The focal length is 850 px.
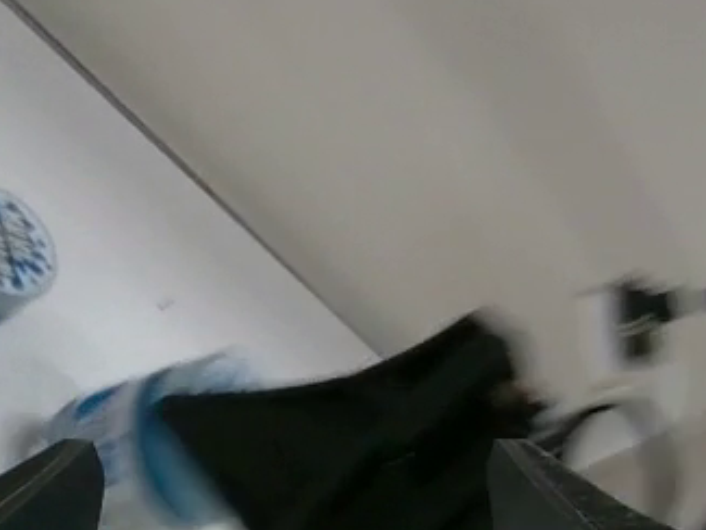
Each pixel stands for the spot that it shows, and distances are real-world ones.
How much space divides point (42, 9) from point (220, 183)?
19.5 cm

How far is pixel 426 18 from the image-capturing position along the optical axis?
64.1 cm

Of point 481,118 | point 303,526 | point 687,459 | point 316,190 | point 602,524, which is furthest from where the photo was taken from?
point 687,459

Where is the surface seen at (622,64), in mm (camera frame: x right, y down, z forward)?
(200, -148, 659)

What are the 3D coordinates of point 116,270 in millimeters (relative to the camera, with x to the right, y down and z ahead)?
(-162, 4, 578)

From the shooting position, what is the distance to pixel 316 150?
72.4 centimetres

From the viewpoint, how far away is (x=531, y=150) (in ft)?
2.350

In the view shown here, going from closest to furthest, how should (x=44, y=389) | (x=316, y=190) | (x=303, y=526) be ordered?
(x=303, y=526) < (x=44, y=389) < (x=316, y=190)

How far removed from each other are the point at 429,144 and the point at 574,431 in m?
0.466

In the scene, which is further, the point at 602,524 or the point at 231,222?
the point at 231,222

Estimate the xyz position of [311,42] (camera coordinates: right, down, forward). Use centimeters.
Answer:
(-3.1, -16.5, 65.8)

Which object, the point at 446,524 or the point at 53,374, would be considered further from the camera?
the point at 53,374

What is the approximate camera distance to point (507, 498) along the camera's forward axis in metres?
0.133

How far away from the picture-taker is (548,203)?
75.3 centimetres

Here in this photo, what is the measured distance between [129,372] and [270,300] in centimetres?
20.1

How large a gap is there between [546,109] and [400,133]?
4.55 inches

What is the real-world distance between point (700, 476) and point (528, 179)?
0.471 metres

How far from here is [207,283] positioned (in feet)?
2.166

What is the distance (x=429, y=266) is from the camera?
81.0 cm

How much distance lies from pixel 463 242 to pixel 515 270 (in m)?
0.063

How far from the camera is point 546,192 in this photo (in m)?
0.746

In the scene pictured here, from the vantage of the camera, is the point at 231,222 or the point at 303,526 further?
the point at 231,222

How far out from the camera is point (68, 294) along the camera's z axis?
20.88 inches
